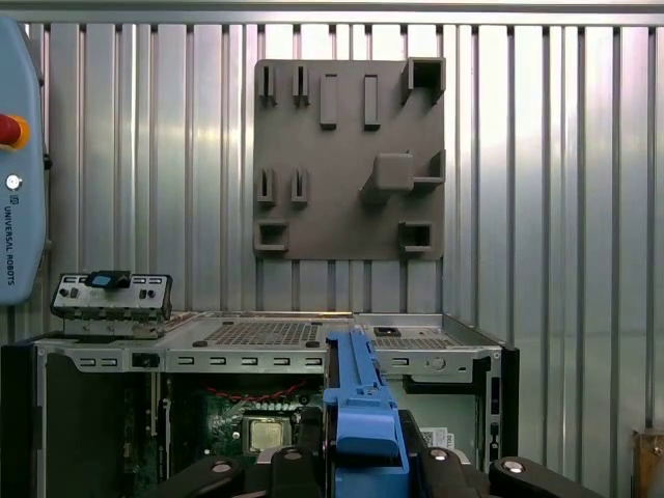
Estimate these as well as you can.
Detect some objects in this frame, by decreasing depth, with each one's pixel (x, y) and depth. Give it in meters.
1. gray plastic mounting board: [350, 156]; 0.443 m
2. green circuit board: [142, 449]; 0.435 m
3. green circuit board: [224, 433]; 0.435 m
4. metal drive bracket: [97, 303]; 0.317 m

